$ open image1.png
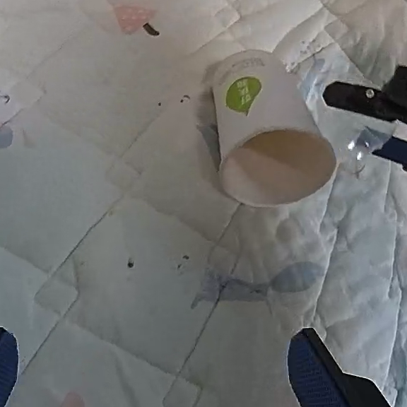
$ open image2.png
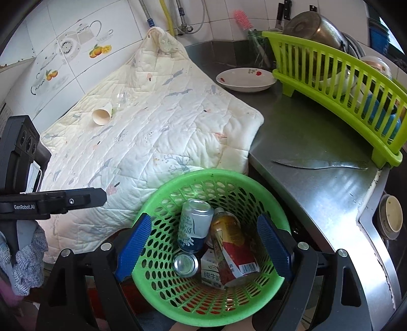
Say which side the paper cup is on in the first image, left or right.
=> Right
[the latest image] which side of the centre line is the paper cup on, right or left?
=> Left
